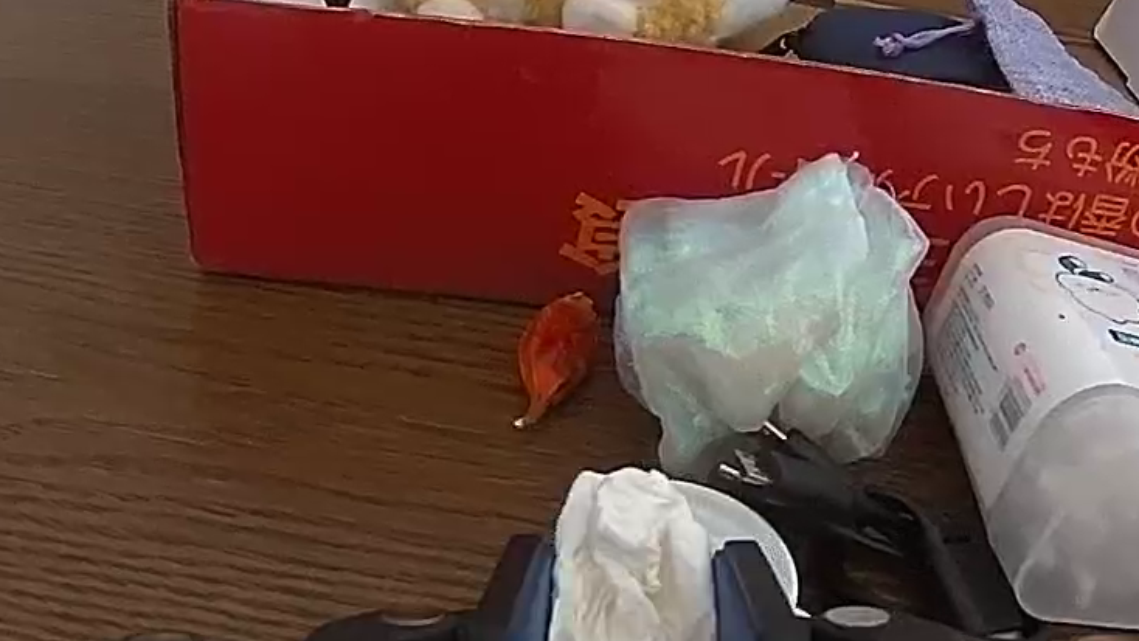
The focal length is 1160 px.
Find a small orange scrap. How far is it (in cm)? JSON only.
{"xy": [559, 349], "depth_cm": 24.0}
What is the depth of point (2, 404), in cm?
21.6
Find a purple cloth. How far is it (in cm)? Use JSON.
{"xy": [1045, 51], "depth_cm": 33.6}
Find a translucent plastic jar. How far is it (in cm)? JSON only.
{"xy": [1114, 424], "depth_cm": 18.7}
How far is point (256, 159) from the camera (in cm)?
23.7
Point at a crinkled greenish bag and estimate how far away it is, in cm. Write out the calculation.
Pixel: (765, 315)
Edges: (615, 334), (916, 301)
Size in pixels = √((916 - 615)² + (334 - 301)²) = 303 px
True size ≈ 5.5 cm
Depth = focal length × true size / size in pixels = 1160 × 5.5 / 303 = 21.1 cm
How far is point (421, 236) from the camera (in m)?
0.250
